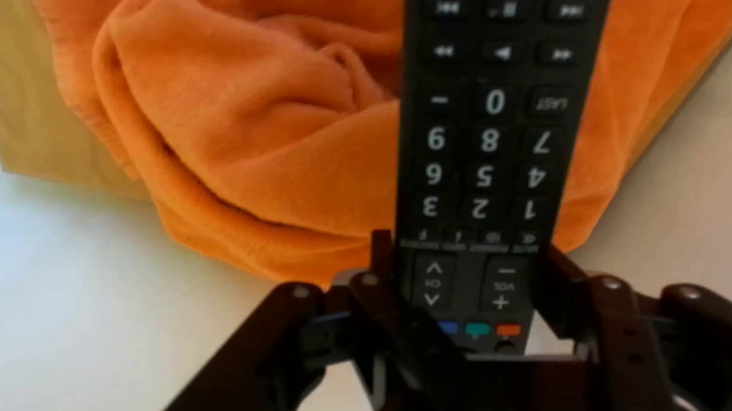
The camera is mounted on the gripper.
The black remote at x=489, y=158 or the spot at pixel x=321, y=91: which one is farther away from the camera? Tell me briefly.
The spot at pixel x=321, y=91 is deeper.

how about the spot at pixel x=522, y=187, is it farther than 230 mm from the camera
no

How far off is the spot at pixel x=417, y=276 from the black remote at x=489, y=158? No need to be exact. Tell me briefly.
Around 45 mm, point to point.

